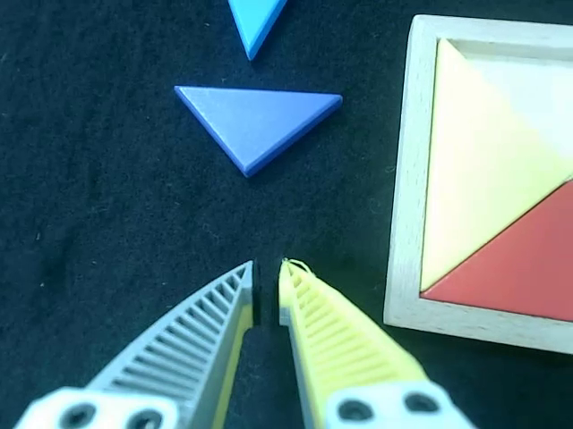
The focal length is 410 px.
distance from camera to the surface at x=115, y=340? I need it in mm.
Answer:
147
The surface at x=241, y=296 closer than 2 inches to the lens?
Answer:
No.
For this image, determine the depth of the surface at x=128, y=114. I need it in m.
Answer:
0.167
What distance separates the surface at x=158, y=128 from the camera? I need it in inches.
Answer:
6.5
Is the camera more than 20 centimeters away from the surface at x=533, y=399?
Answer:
No.
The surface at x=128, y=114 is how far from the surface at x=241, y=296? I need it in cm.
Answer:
9.7
